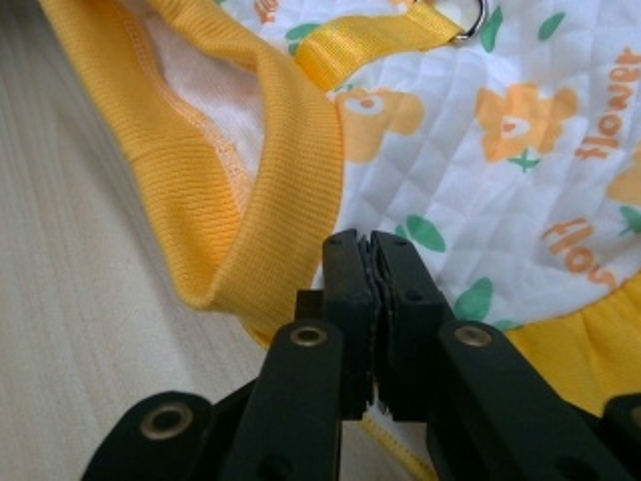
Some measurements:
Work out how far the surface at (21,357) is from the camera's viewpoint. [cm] 13
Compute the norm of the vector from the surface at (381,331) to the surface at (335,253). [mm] 18
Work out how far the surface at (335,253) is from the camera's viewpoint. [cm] 9
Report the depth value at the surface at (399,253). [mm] 86
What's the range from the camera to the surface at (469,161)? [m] 0.10
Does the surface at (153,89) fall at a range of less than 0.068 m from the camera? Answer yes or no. No.
